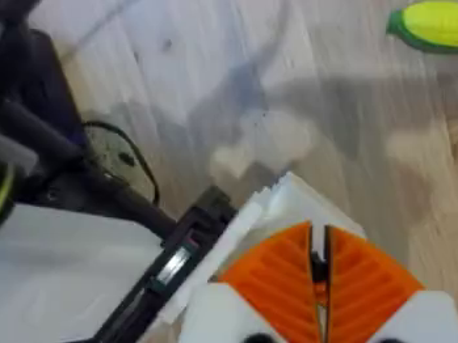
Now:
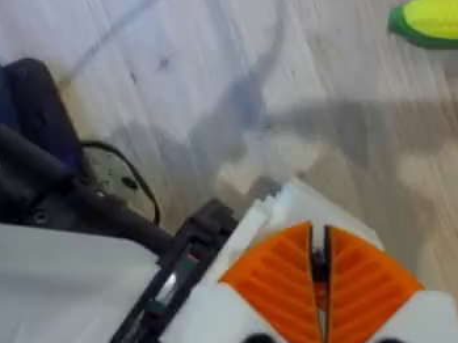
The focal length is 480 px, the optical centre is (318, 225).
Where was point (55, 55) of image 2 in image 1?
[60, 29]
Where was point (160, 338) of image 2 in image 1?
[159, 313]
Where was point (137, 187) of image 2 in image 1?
[135, 164]
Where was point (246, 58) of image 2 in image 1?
[247, 46]
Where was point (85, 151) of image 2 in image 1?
[88, 129]
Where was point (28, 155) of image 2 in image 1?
[42, 136]
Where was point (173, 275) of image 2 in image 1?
[175, 257]
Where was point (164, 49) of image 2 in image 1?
[168, 31]
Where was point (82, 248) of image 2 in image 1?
[94, 230]
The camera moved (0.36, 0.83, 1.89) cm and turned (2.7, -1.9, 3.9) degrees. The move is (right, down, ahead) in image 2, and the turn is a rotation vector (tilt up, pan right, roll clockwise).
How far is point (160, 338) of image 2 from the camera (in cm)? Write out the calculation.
Same point in image 1: (159, 313)
Lens distortion: small
Corrected for the turn = (159, 313) rotated by (-2.7, 1.9, -3.9) degrees = (182, 346)
Parallax in x = 182 - 160 = 22 px
Pixels from centre = 182 - 318 = -136 px
Depth = (focal length · move right - pixels from centre · move ahead) / parallax = (480 · 0.36 - (-136) · 1.89) / 22 = (172.8 - (-257.04)) / 22 = 429.84 / 22 = 19.5 cm
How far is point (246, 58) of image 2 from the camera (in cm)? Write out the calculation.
Same point in image 1: (247, 46)
Lens distortion: small
Corrected for the turn = (247, 46) rotated by (-2.7, 1.9, -3.9) degrees = (253, 77)
Parallax in y = 77 - 58 = 19 px
Pixels from centre = 77 - 225 = -148 px
Depth = (focal length · move down - pixels from centre · move ahead) / parallax = (480 · 0.83 - (-148) · 1.89) / 19 = (398.4 - (-279.72)) / 19 = 678.12 / 19 = 35.7 cm
